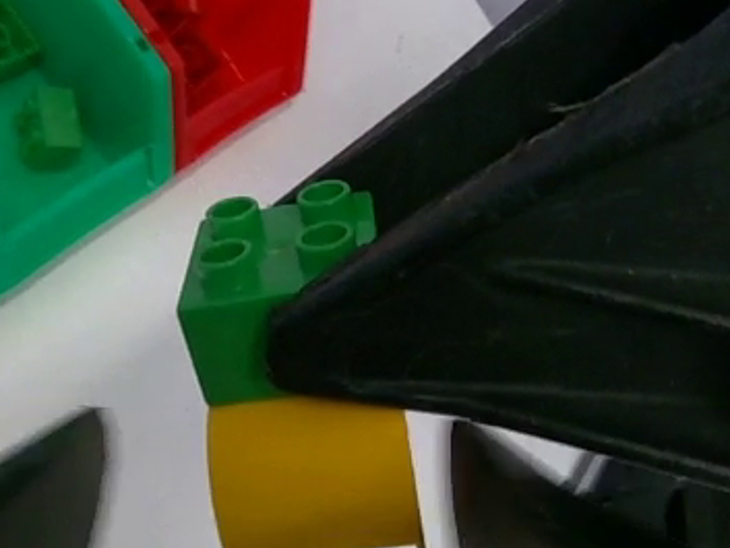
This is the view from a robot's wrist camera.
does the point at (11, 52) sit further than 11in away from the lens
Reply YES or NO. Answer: YES
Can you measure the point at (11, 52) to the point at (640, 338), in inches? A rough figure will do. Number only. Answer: 15
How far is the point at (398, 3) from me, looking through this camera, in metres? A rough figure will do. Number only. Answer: 0.64
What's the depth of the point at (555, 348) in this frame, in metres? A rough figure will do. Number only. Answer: 0.12
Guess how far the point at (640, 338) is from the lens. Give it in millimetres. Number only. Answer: 116
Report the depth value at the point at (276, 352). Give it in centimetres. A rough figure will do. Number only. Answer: 12
